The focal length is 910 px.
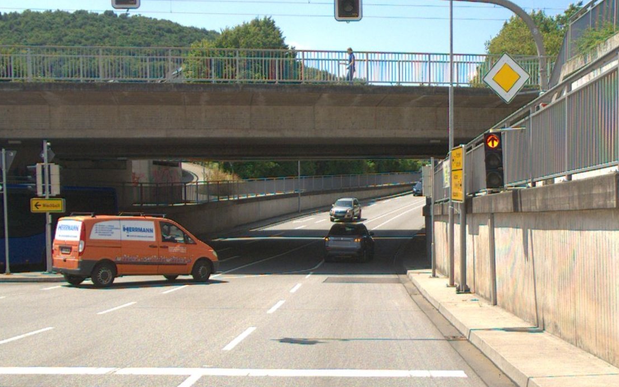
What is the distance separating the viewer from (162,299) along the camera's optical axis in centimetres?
2113

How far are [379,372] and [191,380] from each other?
210 cm

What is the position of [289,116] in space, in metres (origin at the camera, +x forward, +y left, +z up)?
(36.28, 0.76, 2.89)

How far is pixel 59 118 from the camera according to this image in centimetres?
3532

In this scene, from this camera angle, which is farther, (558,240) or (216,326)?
(216,326)

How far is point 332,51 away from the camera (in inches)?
1333

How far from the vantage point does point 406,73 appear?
34.2 m

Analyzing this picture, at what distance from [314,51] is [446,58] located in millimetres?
5009

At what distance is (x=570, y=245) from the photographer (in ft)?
37.9

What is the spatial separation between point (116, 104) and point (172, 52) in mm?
3399

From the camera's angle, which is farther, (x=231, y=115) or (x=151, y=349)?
(x=231, y=115)

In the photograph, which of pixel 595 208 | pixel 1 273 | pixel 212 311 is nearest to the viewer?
pixel 595 208

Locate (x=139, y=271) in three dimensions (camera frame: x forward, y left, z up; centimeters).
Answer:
(2609, 482, -212)

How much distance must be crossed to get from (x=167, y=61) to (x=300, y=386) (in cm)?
2516

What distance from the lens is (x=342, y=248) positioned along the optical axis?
123ft

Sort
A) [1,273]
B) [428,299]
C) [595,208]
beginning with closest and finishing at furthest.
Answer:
[595,208], [428,299], [1,273]

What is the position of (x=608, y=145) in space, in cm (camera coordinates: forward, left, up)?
(1010, -340, 52)

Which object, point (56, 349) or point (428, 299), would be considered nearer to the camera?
point (56, 349)

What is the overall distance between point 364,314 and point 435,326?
259 centimetres

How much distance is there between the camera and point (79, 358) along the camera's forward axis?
445 inches

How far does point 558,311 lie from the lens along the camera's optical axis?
1255 cm

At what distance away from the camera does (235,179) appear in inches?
3047

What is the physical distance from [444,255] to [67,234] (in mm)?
11588
